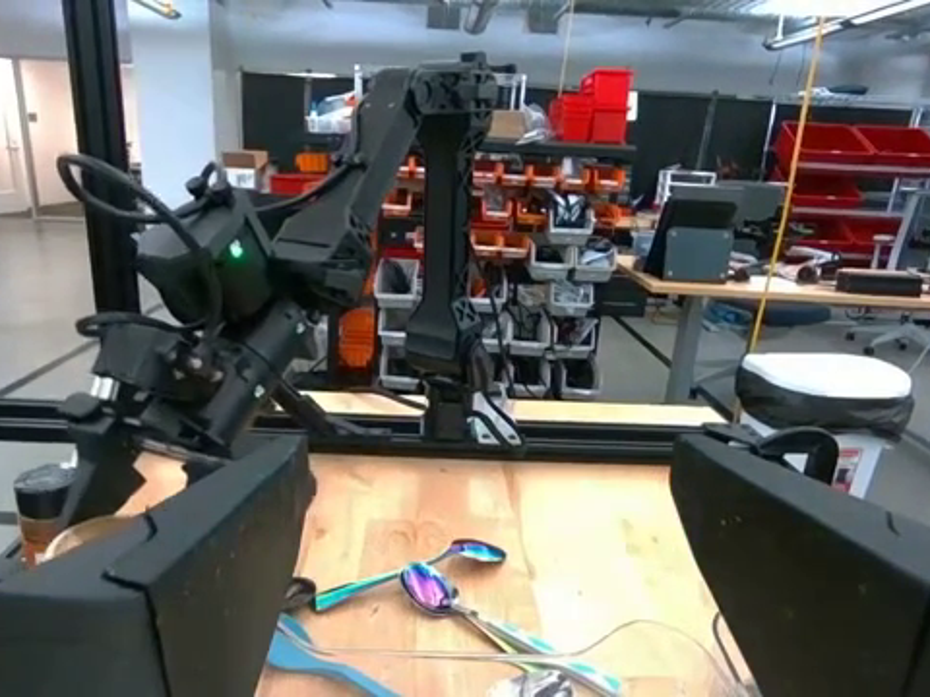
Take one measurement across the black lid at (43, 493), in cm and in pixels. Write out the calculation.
Real size ~ 3.8 cm
Edges: (43, 465), (43, 517)
Size in the image = 517 - 465 = 52 px
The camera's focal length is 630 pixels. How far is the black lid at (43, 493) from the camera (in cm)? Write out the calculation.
Distance from the camera = focal length * real size / size in the image = 630 * 3.8 / 52 = 46.0 cm
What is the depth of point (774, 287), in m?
2.199
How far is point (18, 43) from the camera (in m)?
4.720
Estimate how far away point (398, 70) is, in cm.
54.3
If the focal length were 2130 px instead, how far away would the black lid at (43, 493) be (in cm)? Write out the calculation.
Distance from the camera = focal length * real size / size in the image = 2130 * 3.8 / 52 = 155.7 cm
